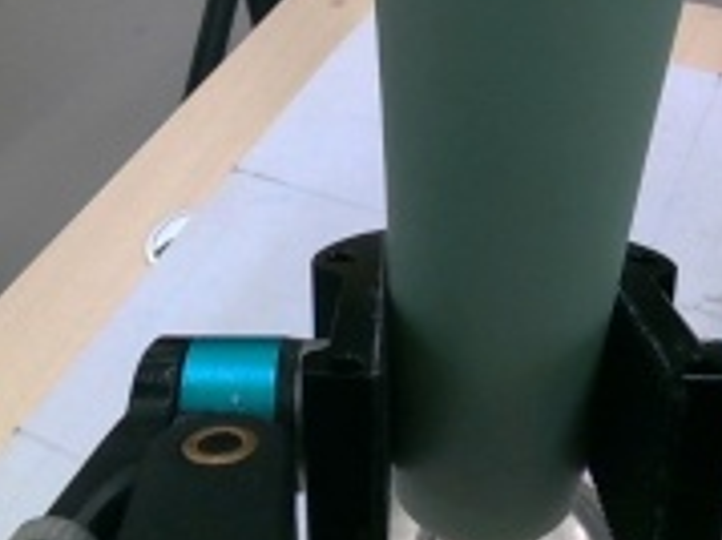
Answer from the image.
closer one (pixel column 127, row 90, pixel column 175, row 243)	pixel column 175, row 243
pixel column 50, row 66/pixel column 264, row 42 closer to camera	pixel column 264, row 42
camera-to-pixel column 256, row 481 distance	0.064 meters
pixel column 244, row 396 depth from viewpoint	0.078 meters
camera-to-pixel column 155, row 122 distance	1.561 meters
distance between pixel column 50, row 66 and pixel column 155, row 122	0.307 meters
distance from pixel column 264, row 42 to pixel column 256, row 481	0.618 meters
